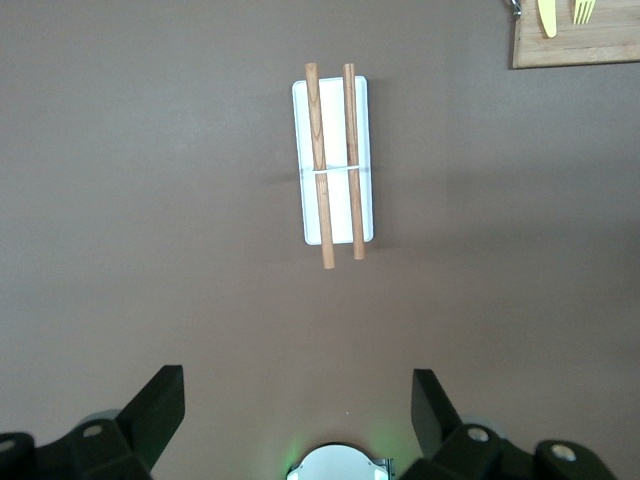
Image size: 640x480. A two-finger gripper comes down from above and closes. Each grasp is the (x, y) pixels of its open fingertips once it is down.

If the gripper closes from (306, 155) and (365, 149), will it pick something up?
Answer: Yes

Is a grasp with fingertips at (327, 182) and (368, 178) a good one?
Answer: No

